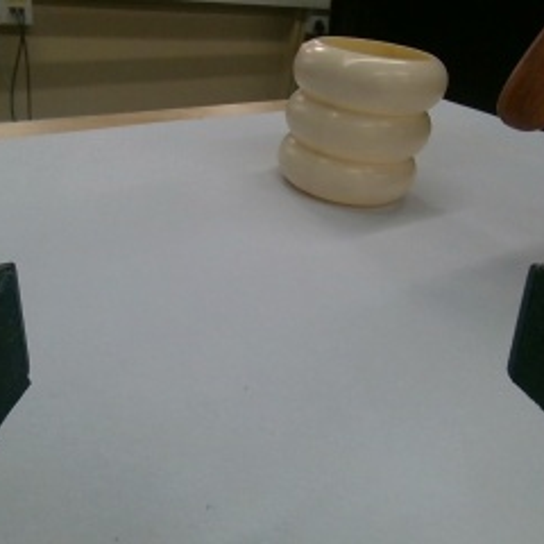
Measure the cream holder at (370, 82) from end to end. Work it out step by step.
Actual span ≈ 9.7 cm
Opposite edges: (286, 110), (427, 133)
Span in pixels = √((427 − 286)² + (133 − 110)²) = 143 px
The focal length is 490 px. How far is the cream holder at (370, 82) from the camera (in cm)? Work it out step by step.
Depth = focal length × actual span / span in pixels = 490 × 9.7 / 143 = 33.2 cm
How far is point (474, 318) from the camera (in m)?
0.256
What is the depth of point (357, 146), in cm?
32.6
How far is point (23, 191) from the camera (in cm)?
32.8
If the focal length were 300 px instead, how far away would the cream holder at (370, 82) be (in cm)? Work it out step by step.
Depth = focal length × actual span / span in pixels = 300 × 9.7 / 143 = 20.3 cm
